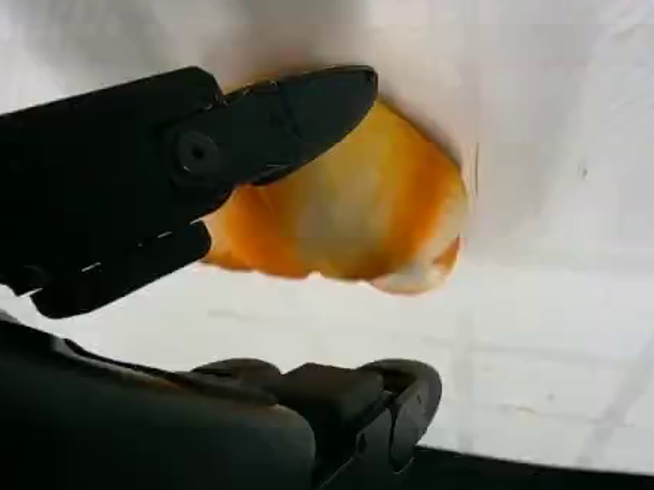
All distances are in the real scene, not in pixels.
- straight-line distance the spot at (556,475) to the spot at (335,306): 582 millimeters.
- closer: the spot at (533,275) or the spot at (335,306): The spot at (533,275).
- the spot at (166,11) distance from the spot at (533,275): 167 millimeters.
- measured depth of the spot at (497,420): 397 millimeters.
